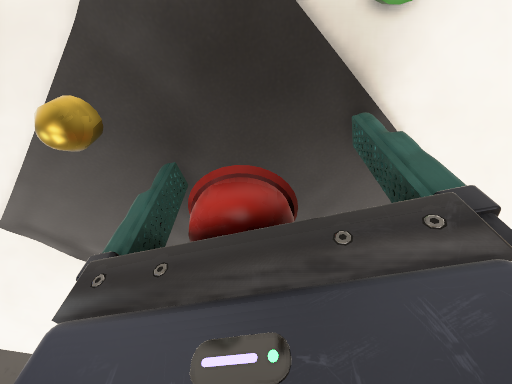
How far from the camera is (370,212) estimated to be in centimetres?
6.2

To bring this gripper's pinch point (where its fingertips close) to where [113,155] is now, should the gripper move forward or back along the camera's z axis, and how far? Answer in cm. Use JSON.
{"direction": "forward", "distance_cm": 2.5}

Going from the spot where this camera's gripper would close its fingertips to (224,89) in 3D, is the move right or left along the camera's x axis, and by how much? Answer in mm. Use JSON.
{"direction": "left", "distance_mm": 23}

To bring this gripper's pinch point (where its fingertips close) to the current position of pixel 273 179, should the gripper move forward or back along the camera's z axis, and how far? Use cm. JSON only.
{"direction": "back", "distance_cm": 5.3}

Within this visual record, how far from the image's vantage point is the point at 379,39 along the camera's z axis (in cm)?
13.4

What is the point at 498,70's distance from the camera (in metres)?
0.144

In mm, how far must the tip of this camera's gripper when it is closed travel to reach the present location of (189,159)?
60

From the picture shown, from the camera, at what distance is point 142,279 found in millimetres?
66

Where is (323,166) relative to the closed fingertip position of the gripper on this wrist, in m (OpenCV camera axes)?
(0.048, 0.005, 0.031)

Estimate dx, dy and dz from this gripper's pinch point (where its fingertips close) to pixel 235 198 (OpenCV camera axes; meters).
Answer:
(-0.011, 0.027, -0.065)

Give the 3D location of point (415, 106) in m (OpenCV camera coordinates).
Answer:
(0.106, -0.057, 0.157)

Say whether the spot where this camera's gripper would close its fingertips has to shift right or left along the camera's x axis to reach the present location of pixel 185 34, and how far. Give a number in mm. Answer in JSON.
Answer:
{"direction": "left", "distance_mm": 39}

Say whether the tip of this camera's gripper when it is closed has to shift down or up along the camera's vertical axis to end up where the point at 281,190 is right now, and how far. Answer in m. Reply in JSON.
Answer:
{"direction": "down", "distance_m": 0.024}

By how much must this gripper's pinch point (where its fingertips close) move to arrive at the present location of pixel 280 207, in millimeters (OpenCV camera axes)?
(6, 30, -59)

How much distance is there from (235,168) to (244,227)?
2.5 cm

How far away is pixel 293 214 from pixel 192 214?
0.045m

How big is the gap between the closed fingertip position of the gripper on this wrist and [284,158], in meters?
0.032

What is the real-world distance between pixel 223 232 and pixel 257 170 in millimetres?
28

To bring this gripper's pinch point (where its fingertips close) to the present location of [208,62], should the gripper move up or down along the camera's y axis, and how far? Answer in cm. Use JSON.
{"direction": "up", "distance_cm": 4.7}

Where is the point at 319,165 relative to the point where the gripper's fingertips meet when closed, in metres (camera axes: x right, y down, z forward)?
(0.045, 0.004, 0.030)
